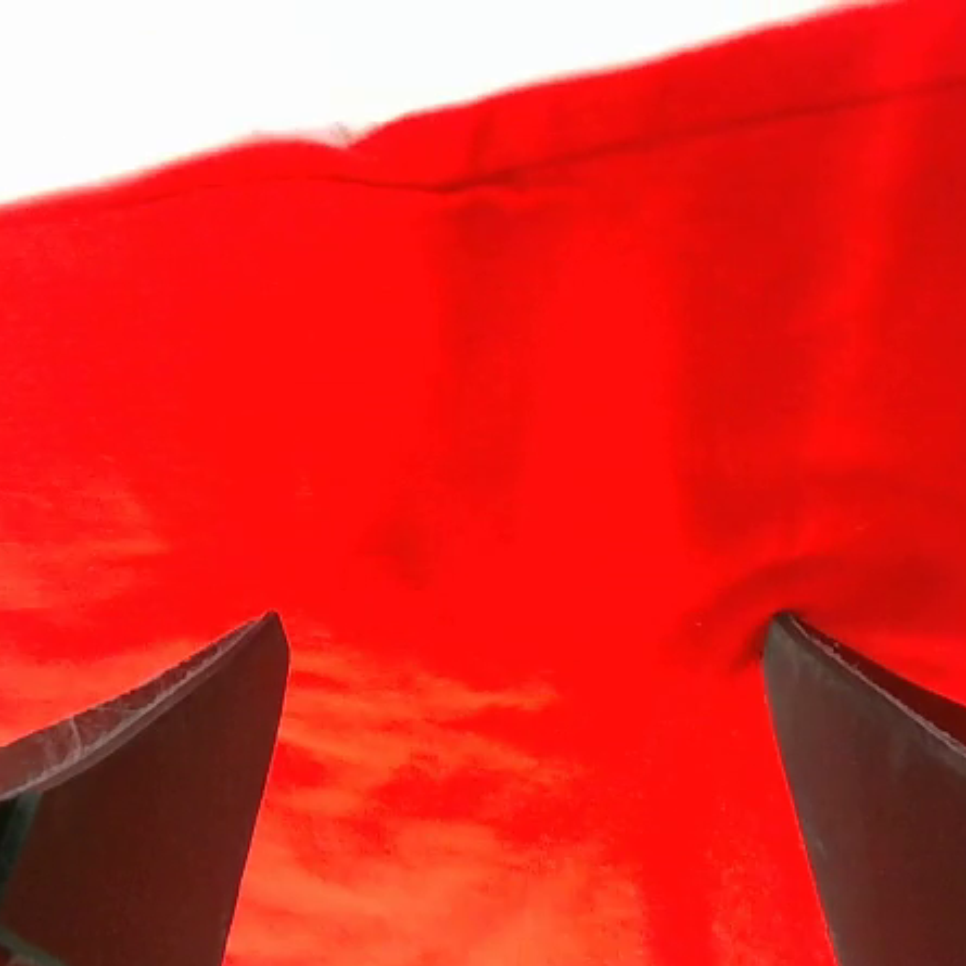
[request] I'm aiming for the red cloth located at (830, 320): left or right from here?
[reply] right
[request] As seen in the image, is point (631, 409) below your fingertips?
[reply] no
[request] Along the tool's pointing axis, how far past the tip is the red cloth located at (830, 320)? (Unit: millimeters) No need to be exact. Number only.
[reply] 21
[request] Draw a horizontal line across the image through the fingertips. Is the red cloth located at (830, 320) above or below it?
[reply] above
